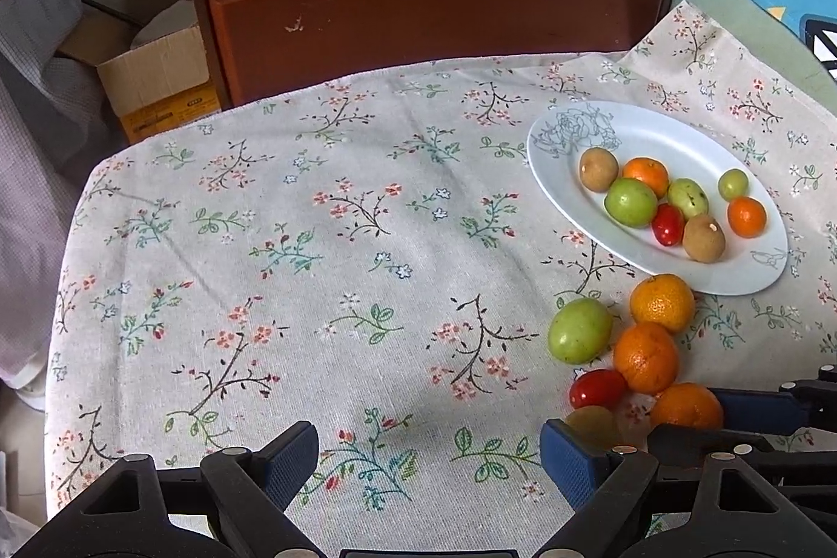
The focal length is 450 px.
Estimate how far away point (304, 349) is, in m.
0.208
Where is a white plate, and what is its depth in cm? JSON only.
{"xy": [633, 131], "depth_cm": 31.8}
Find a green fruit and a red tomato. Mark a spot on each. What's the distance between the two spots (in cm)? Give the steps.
Green fruit: pixel (579, 334), depth ~ 19.2 cm
Red tomato: pixel (602, 386), depth ~ 18.4 cm
Difference in the image plane ~ 2.4 cm
Depth difference = 19.2 - 18.4 = 0.8 cm
Total distance = sqrt(difference in the image plane**2 + depth difference**2) = sqrt(2.4**2 + 0.8**2) = 2.5 cm
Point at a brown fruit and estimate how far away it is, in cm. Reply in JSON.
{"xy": [703, 240], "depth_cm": 22.5}
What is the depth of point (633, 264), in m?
0.223
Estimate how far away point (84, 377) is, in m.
0.187
